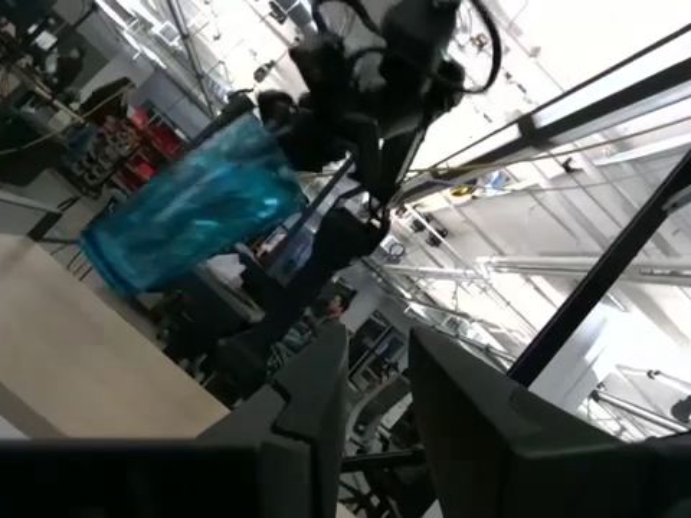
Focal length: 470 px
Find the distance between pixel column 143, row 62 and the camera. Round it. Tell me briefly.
Estimated at 3.9 m.

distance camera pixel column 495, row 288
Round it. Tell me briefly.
It's about 4.3 m away.

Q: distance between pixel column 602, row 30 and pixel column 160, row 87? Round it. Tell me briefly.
My estimate is 3.3 m.

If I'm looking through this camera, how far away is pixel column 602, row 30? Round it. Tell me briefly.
Roughly 2.3 m from the viewpoint.

